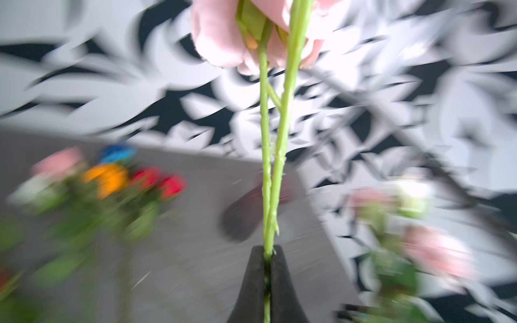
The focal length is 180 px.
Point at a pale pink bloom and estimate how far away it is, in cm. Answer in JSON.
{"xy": [58, 166], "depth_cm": 32.5}
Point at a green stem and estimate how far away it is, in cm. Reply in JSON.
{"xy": [266, 201], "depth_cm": 9.3}
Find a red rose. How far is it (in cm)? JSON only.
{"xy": [146, 176], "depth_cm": 45.3}
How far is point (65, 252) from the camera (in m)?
0.31
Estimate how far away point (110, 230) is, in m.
0.36
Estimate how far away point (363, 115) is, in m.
0.82
